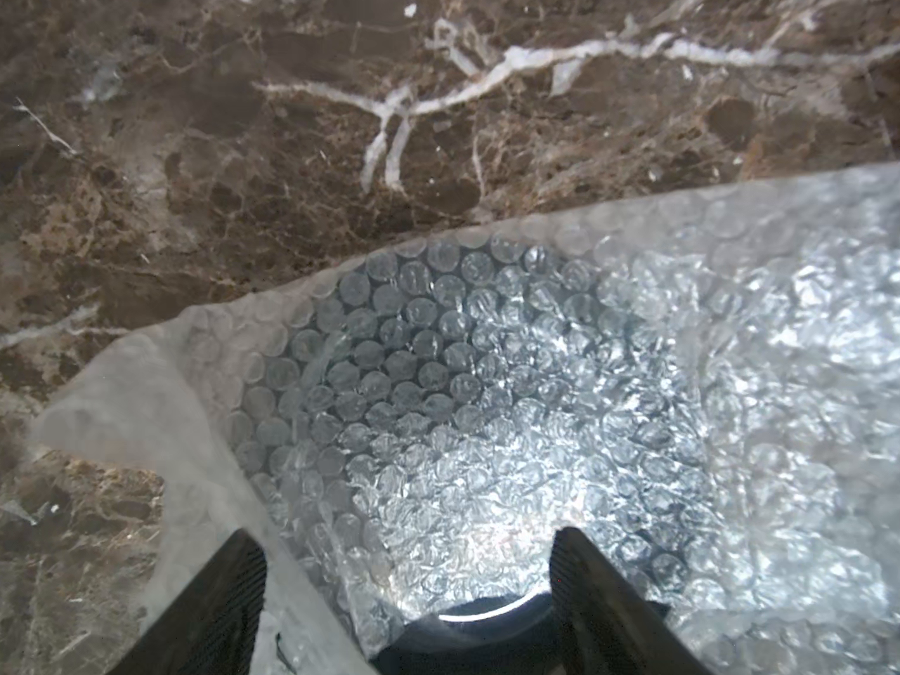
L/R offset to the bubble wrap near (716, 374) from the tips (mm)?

right by 92

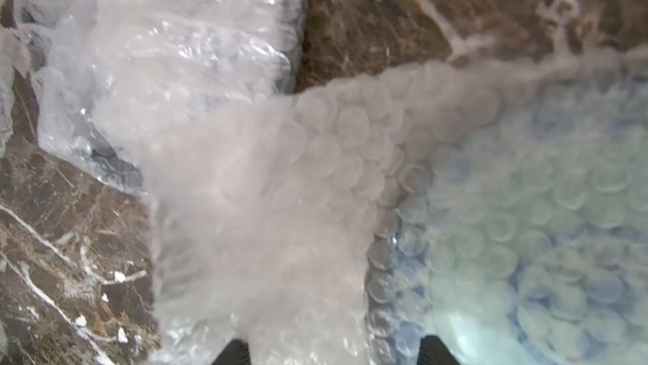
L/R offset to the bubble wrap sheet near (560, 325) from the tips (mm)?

right by 78

